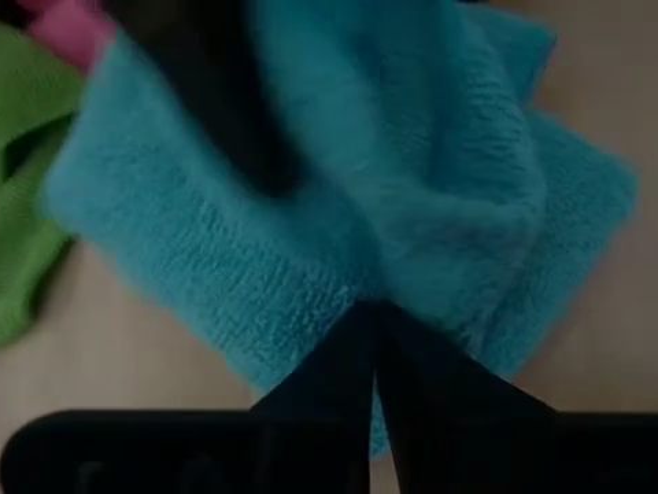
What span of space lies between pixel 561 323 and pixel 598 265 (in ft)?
0.057

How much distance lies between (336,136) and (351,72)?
0.015 metres

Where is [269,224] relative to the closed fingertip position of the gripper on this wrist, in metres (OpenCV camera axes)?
(-0.028, -0.026, 0.003)

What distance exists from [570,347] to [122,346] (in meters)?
0.136

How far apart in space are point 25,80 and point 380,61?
12.1cm

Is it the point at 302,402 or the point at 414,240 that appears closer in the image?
the point at 302,402

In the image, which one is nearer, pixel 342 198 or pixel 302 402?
pixel 302 402

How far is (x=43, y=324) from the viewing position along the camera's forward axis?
0.163 m

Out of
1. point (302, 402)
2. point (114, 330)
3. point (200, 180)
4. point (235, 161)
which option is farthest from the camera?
point (114, 330)

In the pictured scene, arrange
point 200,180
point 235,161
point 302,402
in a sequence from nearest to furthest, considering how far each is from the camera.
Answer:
point 302,402 < point 235,161 < point 200,180

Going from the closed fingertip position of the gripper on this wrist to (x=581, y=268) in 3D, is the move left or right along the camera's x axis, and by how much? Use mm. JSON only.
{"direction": "right", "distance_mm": 49}

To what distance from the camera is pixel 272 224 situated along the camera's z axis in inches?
4.39

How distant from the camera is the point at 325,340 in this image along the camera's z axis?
8.1 centimetres

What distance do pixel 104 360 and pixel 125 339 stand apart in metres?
0.010

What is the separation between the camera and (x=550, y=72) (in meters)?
0.124

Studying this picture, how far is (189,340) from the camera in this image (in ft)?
0.464

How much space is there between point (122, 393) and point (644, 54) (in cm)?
18.4

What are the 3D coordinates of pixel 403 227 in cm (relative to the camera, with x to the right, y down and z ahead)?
(1.7, -0.4, 10.0)

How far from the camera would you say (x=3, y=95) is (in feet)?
0.476

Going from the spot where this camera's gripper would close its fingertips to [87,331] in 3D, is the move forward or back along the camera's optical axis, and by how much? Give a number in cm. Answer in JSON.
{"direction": "forward", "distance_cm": 4.7}

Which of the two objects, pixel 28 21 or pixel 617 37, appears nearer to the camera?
pixel 617 37

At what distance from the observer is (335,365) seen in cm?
7.1

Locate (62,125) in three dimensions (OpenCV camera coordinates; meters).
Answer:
(-0.094, -0.043, 0.158)

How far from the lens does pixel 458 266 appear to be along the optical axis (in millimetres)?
101

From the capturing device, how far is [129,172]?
0.124m

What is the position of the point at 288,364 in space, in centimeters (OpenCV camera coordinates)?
(-1.0, 2.9, 11.1)

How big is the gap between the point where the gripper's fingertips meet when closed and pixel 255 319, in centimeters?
3.1
